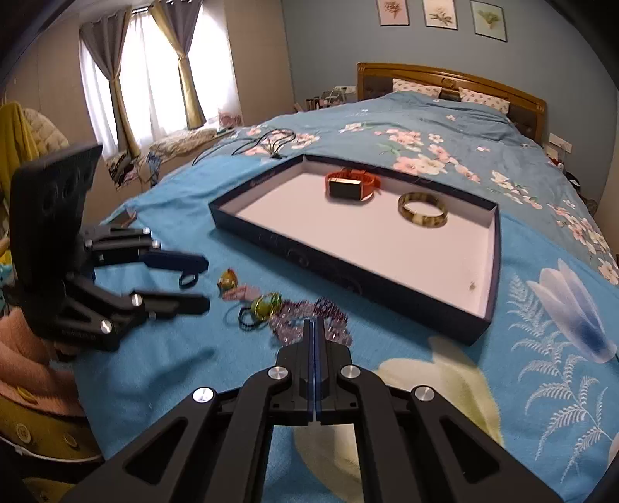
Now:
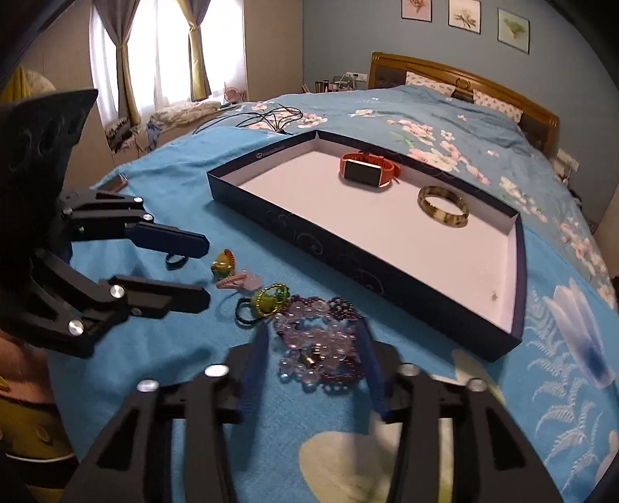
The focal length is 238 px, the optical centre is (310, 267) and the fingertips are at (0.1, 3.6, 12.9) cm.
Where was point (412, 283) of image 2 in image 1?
[385, 283]
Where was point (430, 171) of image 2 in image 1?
[409, 179]
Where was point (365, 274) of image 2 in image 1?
[345, 279]
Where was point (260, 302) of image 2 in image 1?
[258, 309]
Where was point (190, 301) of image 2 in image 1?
[194, 305]
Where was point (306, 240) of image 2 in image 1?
[294, 254]
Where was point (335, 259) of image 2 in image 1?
[319, 269]
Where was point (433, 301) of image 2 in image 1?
[406, 297]
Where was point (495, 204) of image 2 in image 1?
[473, 200]
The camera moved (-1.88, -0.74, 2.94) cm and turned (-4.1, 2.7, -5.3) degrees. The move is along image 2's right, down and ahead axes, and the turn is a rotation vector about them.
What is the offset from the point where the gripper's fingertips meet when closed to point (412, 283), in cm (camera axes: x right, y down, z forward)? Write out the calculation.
In image 1: (385, 283)
Lens distortion: too large to triangulate
Depth ≈ 13.5 cm
Right of the camera ≈ 6.2 cm
Down from the camera ≈ 0.9 cm
From the fingertips = (right, down, depth) - fingertips = (6.2, 0.9, 13.5) - (0.1, 3.6, 12.9) = (6.1, -2.7, 0.6) cm
Is that point where the fingertips would close? no
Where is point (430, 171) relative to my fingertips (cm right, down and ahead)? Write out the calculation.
In image 1: (409, 179)
Lens distortion: too large to triangulate
Depth ≈ 24.6 cm
Right of the camera ≈ 14.5 cm
Down from the camera ≈ -11.7 cm
From the fingertips = (right, down, depth) - fingertips = (14.5, -11.7, 24.6) - (0.1, 3.6, 12.9) = (14.4, -15.3, 11.7) cm
Is that point where the fingertips would close? no
